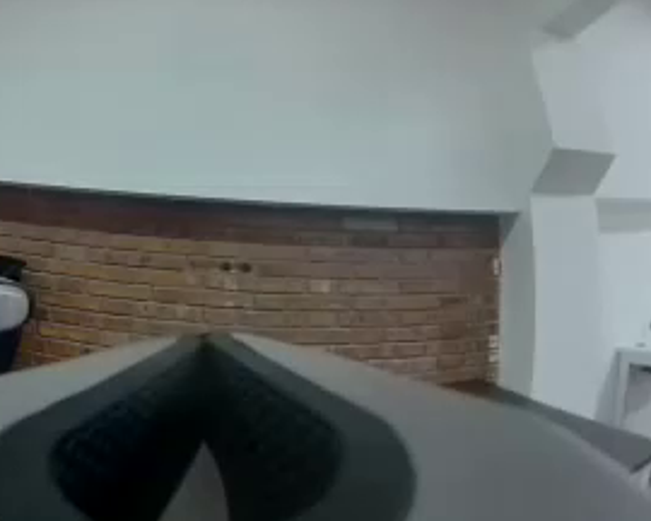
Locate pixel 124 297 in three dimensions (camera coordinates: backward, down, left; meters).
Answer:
(-1.163, 0.160, 0.683)

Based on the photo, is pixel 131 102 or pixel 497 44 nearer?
pixel 131 102

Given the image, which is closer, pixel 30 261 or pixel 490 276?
pixel 30 261

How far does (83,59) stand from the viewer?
96.4 cm

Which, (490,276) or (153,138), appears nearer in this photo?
(153,138)

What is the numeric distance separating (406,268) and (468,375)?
1.716ft

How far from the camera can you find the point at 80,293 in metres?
1.115

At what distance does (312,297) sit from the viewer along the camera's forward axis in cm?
136.4

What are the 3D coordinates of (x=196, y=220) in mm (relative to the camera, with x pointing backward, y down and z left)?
(-1234, -130, 449)

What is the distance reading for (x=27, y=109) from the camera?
0.908 metres

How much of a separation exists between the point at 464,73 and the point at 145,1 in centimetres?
133.1

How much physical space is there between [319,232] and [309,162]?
274 mm

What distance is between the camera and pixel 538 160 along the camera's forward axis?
4.434 ft

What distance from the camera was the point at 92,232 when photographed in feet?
3.678

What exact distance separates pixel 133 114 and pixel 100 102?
5.40 inches

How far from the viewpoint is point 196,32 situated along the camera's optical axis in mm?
1091

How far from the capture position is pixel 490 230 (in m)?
1.593

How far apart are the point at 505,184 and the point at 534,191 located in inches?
4.64

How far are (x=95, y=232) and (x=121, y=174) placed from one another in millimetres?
264

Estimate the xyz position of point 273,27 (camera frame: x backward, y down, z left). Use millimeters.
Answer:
(-1177, -858, 152)

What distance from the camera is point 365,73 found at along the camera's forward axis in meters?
1.279
